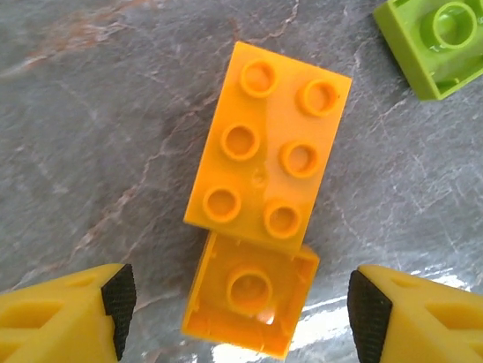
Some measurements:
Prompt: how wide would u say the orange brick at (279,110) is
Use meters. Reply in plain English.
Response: The physical width of the orange brick at (279,110) comes out to 0.031 m.

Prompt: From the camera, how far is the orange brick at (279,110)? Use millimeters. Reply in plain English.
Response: Looking through the camera, the orange brick at (279,110) is about 88 mm away.

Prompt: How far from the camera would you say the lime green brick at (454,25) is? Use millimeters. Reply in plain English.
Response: Seen from the camera, the lime green brick at (454,25) lies at a depth of 101 mm.

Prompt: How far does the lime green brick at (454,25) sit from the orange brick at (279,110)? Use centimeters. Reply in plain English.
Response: As the crow flies, the orange brick at (279,110) to the lime green brick at (454,25) is 6.1 cm.

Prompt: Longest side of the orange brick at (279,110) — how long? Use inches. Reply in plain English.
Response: The actual length of the orange brick at (279,110) is close to 1.9 in.

